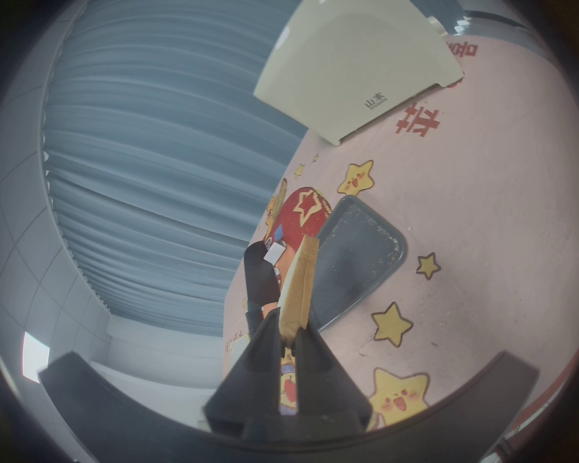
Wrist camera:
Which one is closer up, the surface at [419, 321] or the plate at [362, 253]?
Looks like the surface at [419, 321].
